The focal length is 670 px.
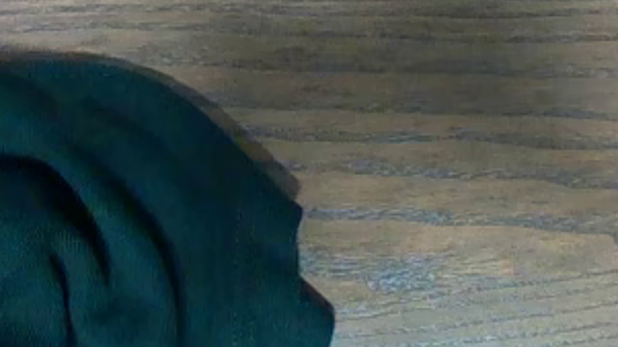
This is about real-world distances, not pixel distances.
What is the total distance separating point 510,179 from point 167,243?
4.17 inches

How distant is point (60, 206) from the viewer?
0.194m

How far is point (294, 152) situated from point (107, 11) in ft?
0.243

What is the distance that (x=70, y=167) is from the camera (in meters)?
0.197

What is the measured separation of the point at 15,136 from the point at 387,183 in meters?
0.105

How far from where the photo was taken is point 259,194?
0.681 feet

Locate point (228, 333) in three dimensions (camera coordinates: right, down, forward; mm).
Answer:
(-22, 47, 197)

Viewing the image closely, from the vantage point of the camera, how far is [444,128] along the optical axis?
0.211 metres

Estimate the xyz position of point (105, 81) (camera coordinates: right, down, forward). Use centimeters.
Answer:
(-5.9, -2.7, 21.3)

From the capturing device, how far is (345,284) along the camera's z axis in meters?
0.207

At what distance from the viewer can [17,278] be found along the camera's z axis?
189mm

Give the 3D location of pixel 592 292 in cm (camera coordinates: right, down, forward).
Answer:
(9.0, 3.8, 19.9)

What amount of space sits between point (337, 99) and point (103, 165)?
0.234ft

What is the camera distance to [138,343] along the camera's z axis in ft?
0.641

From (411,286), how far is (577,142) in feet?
0.233

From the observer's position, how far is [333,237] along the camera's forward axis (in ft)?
0.689

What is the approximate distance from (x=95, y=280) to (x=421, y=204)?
0.097 m

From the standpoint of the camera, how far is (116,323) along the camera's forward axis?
196 mm
